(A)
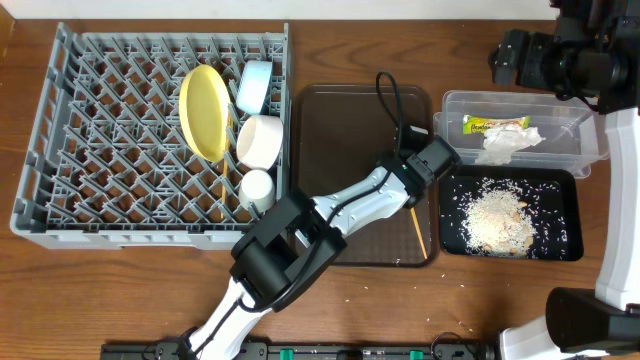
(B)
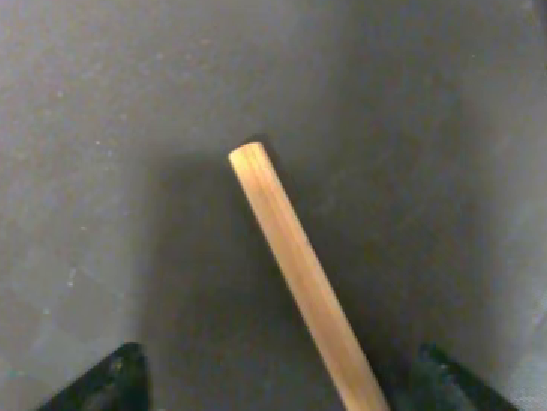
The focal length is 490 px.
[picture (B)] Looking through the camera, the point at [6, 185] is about 11.0 cm away.
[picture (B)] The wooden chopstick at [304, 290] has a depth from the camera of 9.9 cm.
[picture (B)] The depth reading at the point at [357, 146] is 10.3 cm.
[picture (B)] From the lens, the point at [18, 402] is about 10.5 cm away.
